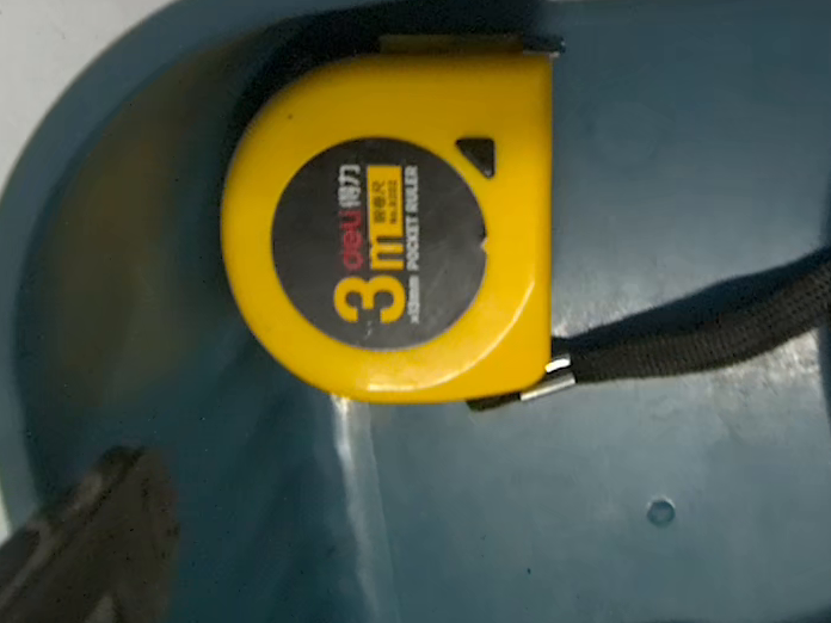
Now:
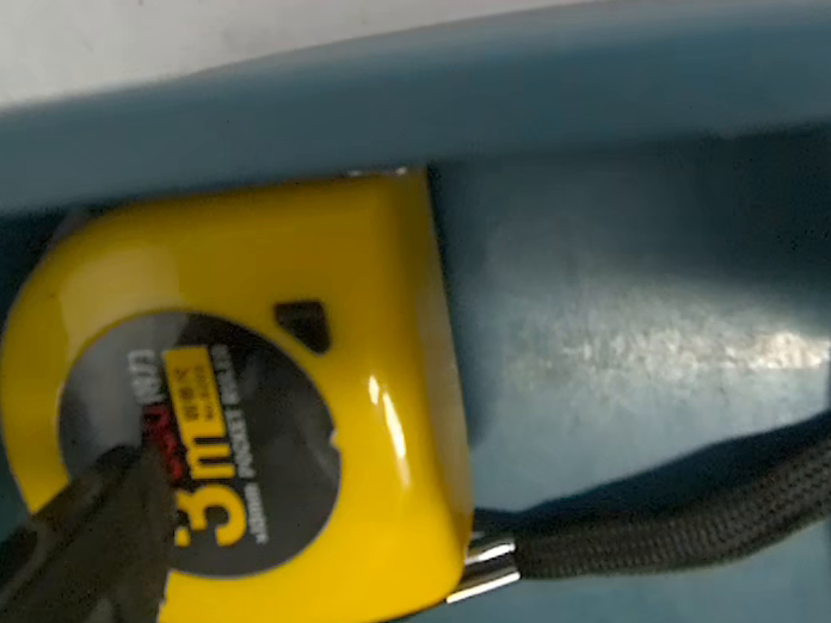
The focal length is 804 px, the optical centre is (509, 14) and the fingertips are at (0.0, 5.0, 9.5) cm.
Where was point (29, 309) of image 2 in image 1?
[270, 141]
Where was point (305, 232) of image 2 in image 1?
[489, 86]
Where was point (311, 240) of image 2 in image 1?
[492, 92]
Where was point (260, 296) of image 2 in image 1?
[449, 131]
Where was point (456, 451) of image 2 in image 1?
[559, 268]
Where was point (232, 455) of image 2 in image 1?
[404, 252]
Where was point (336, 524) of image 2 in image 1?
[472, 312]
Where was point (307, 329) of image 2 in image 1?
[479, 159]
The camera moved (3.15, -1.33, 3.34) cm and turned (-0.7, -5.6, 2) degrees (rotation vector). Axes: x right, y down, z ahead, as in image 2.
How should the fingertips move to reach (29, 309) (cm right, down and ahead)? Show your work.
In image 1: (270, 141)
Lens distortion: small
Corrected for the turn = (270, 141) rotated by (0.7, 5.6, -2) degrees = (358, 135)
Disparity in x = 358 - 29 = 329 px
Pixels from centre = 358 - 509 = -151 px
Depth = (focal length * move right - pixels from centre * move ahead) / disparity = (804 * 3.15 - (-151) * 3.34) / 329 = (2532.6 - (-504.34)) / 329 = 3036.94 / 329 = 9.2 cm
Right of the camera: about -5.5 cm
Down from the camera: about 3.2 cm
From the fingertips = (right, down, depth) - fingertips = (-5.5, 3.2, 9.2) - (0.0, 5.0, 9.5) = (-5.5, -1.8, -0.3) cm
Between the fingers? no
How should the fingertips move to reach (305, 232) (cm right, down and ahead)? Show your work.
In image 1: (489, 86)
Lens distortion: small
Corrected for the turn = (489, 86) rotated by (0.7, 5.6, -2) degrees = (570, 76)
Disparity in x = 570 - 305 = 265 px
Pixels from centre = 570 - 509 = 61 px
Depth = (focal length * move right - pixels from centre * move ahead) / disparity = (804 * 3.15 - 61 * 3.34) / 265 = (2532.6 - 203.74) / 265 = 2328.86 / 265 = 8.8 cm
Right of the camera: about -2.2 cm
Down from the camera: about 2.2 cm
From the fingertips = (right, down, depth) - fingertips = (-2.2, 2.2, 8.8) - (0.0, 5.0, 9.5) = (-2.2, -2.8, -0.7) cm
Between the fingers? no
